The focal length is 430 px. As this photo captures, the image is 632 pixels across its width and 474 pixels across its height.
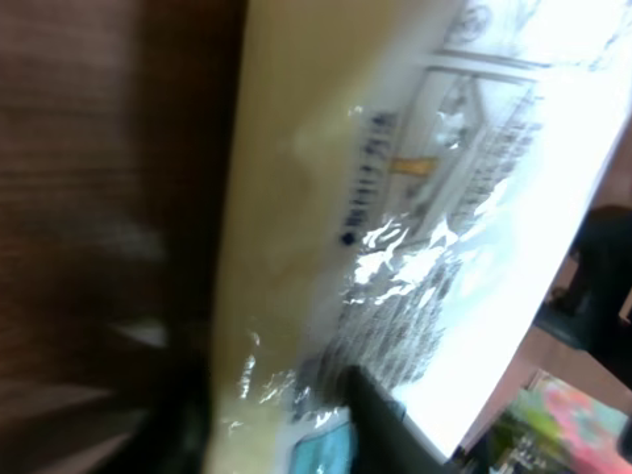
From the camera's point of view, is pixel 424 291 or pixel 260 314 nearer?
pixel 260 314

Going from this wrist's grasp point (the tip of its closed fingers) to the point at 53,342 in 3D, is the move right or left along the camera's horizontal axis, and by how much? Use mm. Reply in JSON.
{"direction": "left", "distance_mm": 32}

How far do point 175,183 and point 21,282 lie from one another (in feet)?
0.088

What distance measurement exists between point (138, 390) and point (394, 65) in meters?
0.076

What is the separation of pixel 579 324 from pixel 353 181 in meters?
0.174

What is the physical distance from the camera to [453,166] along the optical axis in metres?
0.084

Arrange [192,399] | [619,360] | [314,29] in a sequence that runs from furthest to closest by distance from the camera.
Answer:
[619,360] > [192,399] > [314,29]

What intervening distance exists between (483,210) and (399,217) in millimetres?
27

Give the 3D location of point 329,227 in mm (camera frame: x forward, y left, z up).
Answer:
(73, -2, 2)

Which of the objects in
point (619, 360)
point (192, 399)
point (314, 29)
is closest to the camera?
point (314, 29)

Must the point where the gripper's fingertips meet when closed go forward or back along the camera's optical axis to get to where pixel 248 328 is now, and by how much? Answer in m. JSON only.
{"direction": "back", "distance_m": 0.017}

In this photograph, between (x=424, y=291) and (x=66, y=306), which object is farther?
(x=424, y=291)

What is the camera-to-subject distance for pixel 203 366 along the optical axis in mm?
93

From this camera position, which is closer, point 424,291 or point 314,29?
point 314,29

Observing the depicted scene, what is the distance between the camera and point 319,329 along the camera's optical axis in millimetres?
83

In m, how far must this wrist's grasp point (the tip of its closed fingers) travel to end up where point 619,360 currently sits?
0.168

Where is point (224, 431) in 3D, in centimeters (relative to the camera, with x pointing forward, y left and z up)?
(8.6, 1.9, -4.0)

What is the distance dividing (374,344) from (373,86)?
0.180ft

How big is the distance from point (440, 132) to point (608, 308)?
0.554ft

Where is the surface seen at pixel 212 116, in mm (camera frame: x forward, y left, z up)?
(69, 17, 20)

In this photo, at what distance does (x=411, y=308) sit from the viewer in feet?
0.319

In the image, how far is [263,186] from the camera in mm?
66

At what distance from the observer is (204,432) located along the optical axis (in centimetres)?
8.7

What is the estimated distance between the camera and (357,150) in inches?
2.71

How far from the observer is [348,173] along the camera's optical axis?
7.0 cm

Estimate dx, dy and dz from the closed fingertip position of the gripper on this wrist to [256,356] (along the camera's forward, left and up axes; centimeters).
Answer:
(-1.5, 0.1, 1.1)

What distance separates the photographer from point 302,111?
0.062 m
